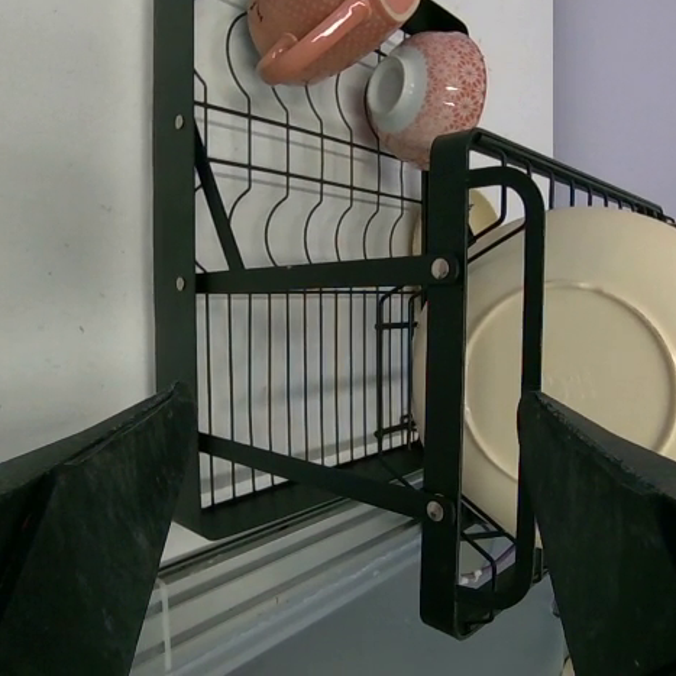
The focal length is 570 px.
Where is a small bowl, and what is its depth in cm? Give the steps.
Pixel: (430, 77)
Edges: (377, 135), (480, 50)
Span in the image = sqrt((480 - 377)**2 + (135 - 50)**2) = 134 px
True span ~ 10.6 cm
Depth = focal length * true span / span in the image = 570 * 10.6 / 134 = 45.1 cm
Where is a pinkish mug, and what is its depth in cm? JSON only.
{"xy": [322, 16], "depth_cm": 35.8}
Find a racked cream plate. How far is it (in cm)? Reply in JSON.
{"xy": [597, 358], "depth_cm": 22.2}
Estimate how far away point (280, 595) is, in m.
0.469
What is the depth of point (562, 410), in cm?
12.4
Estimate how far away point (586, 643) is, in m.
0.100
